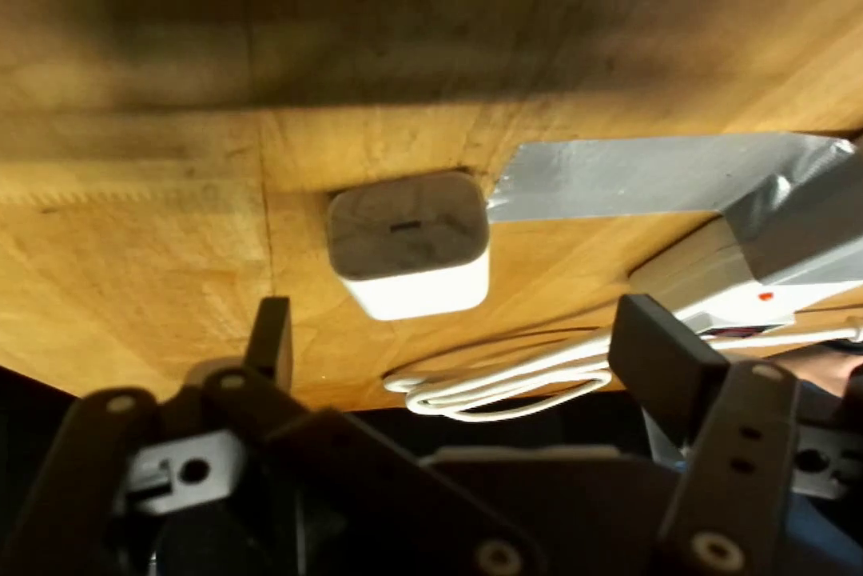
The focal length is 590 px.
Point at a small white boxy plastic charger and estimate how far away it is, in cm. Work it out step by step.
Pixel: (407, 225)
Endpoints: (330, 259), (488, 235)
Size in the image = sqrt((488 - 330)^2 + (259 - 235)^2) = 160 px
Physical size: about 4.0 cm
Distance = focal length * physical size / size in the image = 590 * 4.0 / 160 = 14.8 cm
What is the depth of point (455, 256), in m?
0.144
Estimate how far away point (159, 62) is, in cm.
10.5
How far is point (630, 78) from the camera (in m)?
0.123
